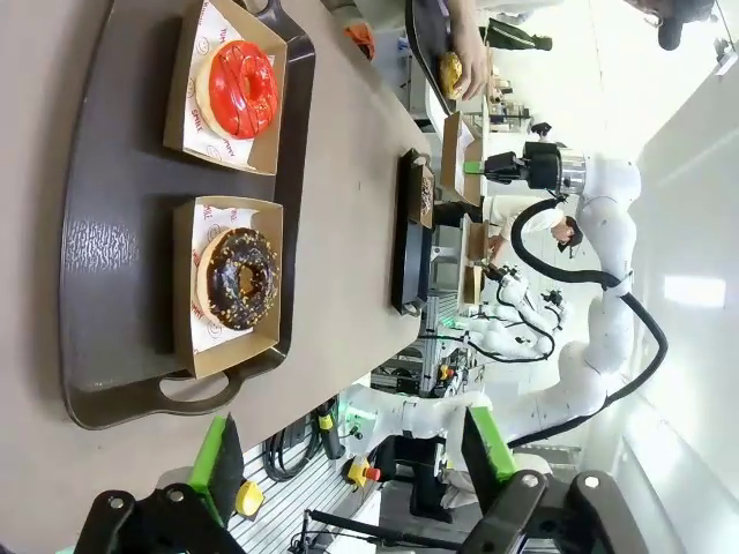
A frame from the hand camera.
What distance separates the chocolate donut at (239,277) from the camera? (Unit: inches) about 14.0 in
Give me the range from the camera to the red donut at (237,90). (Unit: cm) about 31.5 cm
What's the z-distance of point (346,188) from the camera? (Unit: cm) about 64.9 cm
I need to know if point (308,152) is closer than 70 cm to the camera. yes
